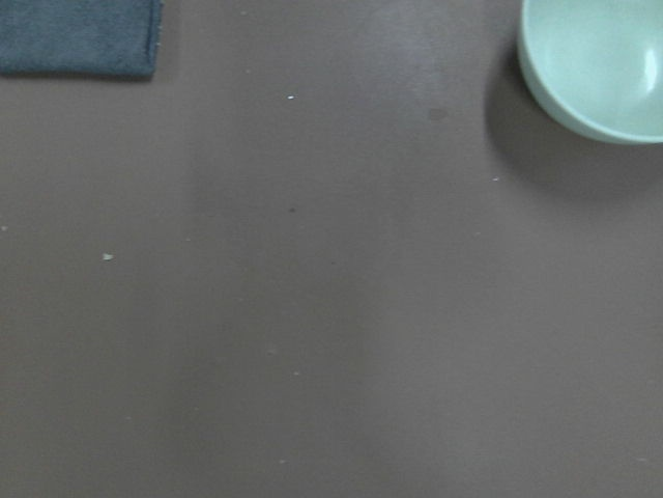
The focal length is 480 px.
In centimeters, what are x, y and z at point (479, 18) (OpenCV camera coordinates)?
(9.6, -15.0, 31.3)

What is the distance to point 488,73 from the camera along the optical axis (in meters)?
0.311

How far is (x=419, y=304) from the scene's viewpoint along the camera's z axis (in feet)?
1.009

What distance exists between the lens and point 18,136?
1.087 ft

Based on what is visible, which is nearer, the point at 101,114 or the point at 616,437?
the point at 616,437

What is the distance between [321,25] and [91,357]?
0.270 meters

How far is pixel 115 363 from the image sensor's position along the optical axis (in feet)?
1.049

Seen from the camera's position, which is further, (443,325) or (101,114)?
(101,114)

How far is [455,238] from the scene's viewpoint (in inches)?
12.12

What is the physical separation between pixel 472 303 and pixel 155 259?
21.0 cm

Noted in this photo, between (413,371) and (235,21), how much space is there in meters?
0.261

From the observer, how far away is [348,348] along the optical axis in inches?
12.18

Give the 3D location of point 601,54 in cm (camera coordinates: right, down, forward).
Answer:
(16.9, -12.2, 30.1)

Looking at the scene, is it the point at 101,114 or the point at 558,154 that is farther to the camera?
the point at 101,114

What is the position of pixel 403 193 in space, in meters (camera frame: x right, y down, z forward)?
(0.046, -0.035, 0.311)

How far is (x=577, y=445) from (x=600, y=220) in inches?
5.56

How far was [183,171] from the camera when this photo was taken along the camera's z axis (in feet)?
1.057

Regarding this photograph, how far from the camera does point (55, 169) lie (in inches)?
12.93

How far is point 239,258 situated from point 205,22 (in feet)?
0.534

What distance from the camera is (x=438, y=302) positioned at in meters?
0.307

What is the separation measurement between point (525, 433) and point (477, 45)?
9.83 inches
